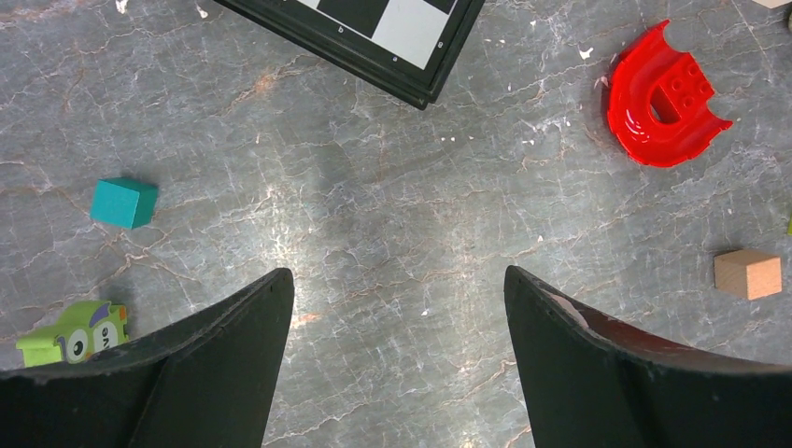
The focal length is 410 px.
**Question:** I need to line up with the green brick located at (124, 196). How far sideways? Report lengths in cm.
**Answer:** Left 16.8 cm

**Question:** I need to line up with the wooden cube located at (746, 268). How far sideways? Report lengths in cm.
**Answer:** Right 27.0 cm

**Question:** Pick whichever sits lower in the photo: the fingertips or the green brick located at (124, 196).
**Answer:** The fingertips

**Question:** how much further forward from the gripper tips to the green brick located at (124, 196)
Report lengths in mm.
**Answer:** 91 mm

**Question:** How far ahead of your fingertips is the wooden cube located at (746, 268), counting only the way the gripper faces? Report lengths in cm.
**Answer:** 8.9 cm

